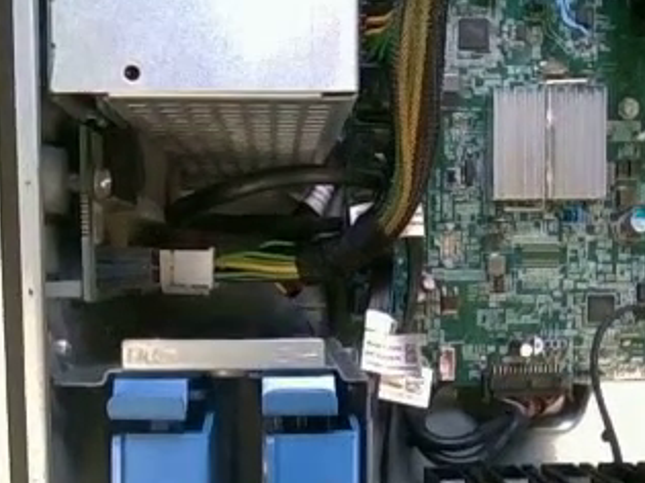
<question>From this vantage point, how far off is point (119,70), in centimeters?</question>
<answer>16.7</answer>
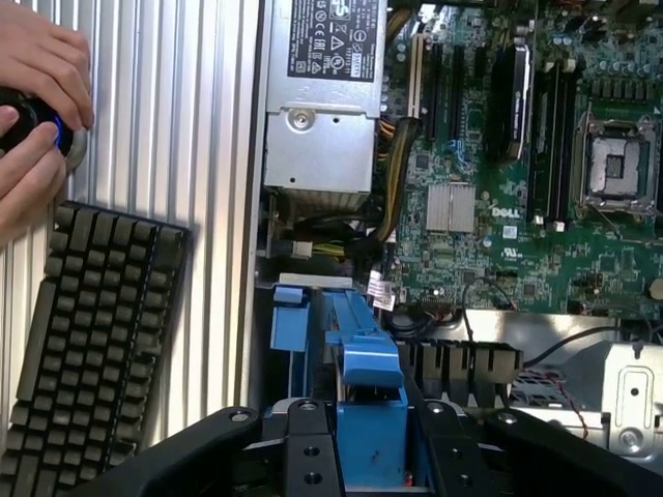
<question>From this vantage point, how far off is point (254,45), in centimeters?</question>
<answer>40.7</answer>
